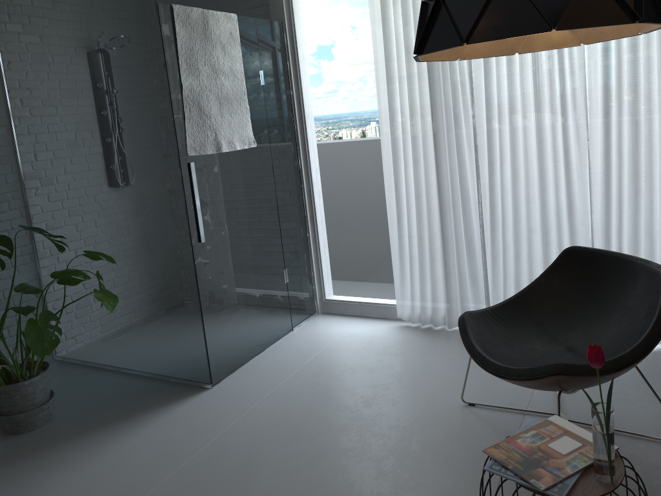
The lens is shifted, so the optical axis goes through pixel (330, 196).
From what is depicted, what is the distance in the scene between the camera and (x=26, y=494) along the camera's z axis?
7.94ft

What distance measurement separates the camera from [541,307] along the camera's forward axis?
276cm

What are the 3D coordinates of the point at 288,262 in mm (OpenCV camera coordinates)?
(-286, 449, 3913)

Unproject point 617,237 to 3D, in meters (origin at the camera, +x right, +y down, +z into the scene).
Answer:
(1.56, 0.22, 3.11)

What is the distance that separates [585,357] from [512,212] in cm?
109

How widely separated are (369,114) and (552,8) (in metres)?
2.67

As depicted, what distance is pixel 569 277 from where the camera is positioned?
2.76 metres

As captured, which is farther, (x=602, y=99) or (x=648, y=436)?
(x=602, y=99)

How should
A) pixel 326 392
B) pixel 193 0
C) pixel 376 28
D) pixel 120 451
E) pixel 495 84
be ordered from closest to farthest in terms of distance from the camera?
pixel 120 451 < pixel 326 392 < pixel 495 84 < pixel 376 28 < pixel 193 0

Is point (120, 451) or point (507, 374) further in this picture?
point (120, 451)

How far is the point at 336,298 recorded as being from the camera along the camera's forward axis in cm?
419

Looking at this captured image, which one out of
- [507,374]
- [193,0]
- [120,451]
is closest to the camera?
[507,374]

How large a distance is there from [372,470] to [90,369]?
2.16 m

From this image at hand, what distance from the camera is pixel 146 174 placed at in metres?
3.16

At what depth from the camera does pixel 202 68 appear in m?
3.18

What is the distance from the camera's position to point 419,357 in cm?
331

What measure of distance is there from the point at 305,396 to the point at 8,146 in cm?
245

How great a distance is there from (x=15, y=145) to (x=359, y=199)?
2.29m

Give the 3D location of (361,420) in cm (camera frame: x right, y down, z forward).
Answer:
(15, 106, 271)

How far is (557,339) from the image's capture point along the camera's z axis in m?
2.62

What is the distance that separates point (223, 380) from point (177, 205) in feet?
3.44

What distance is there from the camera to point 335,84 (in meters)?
3.90

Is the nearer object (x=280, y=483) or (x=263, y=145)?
(x=280, y=483)
